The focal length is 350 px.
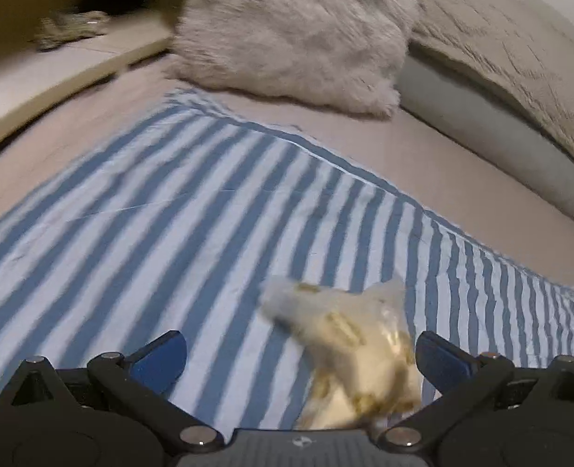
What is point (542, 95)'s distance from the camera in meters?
0.497

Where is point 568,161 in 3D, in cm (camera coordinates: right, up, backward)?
(58.5, 16.2, -54.0)

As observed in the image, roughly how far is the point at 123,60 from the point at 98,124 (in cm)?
12.4

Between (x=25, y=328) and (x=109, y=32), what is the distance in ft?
1.325

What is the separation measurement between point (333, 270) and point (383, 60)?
1.117ft

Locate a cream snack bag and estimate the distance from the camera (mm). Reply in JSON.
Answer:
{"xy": [348, 351], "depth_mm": 153}

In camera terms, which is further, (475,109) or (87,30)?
(475,109)

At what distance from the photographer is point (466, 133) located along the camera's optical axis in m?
0.571

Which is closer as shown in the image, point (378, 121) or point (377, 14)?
point (377, 14)

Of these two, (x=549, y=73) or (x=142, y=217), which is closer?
(x=142, y=217)

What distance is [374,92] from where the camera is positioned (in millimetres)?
445

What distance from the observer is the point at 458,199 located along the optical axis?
1.342 ft

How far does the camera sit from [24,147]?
0.211 m

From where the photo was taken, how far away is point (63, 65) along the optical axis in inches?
10.45

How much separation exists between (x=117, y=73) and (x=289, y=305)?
317 mm

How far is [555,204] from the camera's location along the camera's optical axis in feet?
1.901

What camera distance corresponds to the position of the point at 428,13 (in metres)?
0.476

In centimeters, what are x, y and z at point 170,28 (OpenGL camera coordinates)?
(-16.6, 29.1, -41.2)
